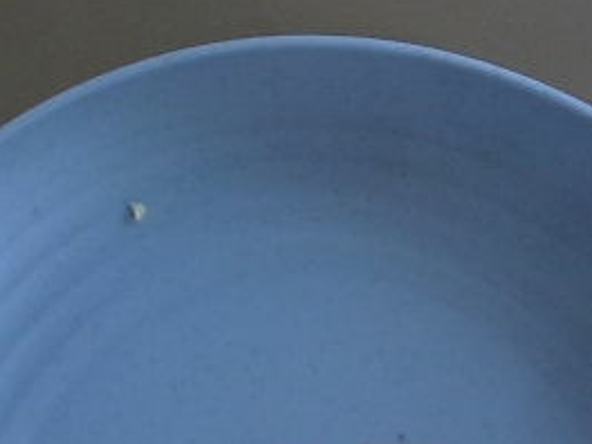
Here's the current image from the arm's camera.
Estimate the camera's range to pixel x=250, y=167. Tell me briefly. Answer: Pixel x=250, y=167 has a depth from the camera of 227 mm.
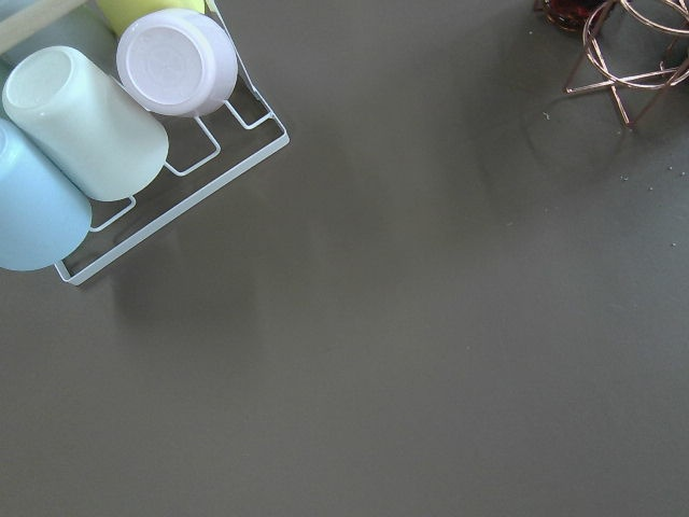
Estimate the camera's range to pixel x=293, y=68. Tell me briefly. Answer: Pixel x=293, y=68 has a depth from the camera of 472 mm.
